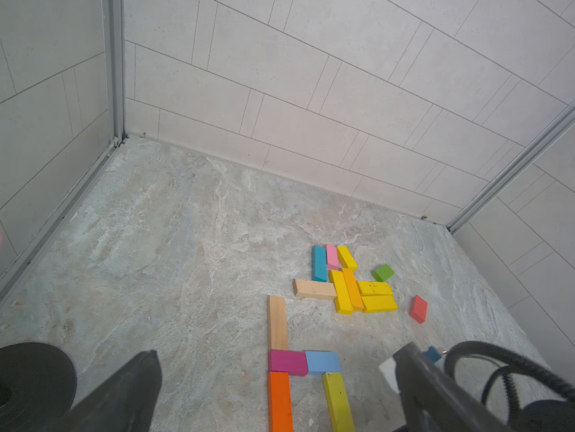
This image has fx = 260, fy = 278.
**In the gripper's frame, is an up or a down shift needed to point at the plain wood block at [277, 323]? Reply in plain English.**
For pointing at the plain wood block at [277, 323], the required vertical shift in the tool frame is down.

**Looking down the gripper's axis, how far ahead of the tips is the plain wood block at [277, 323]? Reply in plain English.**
Moving straight along its axis, the tool tip reaches the level of the plain wood block at [277, 323] after 9.1 inches.

